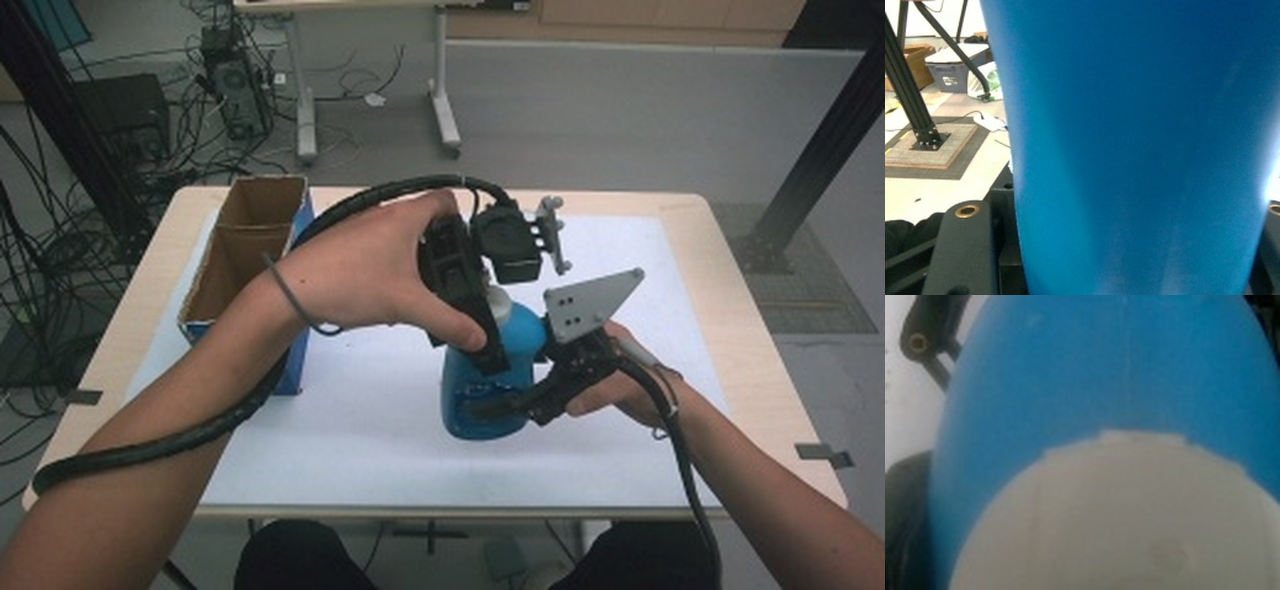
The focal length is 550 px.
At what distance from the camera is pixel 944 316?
0.14 metres

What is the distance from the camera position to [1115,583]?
52 mm

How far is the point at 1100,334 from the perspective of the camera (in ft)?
0.23

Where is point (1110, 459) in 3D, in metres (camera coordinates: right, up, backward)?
(0.003, -0.002, -0.058)

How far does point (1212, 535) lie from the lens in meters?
0.06

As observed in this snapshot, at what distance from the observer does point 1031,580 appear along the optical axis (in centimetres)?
5.3

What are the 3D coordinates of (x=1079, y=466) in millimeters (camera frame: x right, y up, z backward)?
(0, -3, -57)

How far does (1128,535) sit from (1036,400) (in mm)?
21

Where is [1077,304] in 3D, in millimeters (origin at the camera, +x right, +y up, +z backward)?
(-1, 18, -73)

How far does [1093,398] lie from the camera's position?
64 millimetres

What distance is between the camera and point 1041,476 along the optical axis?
0.187ft

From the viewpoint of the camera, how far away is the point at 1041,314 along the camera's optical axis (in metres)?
0.07

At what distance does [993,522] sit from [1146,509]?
0.052 ft

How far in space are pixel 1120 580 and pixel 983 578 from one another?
1.4cm

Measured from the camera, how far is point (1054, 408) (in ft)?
0.21
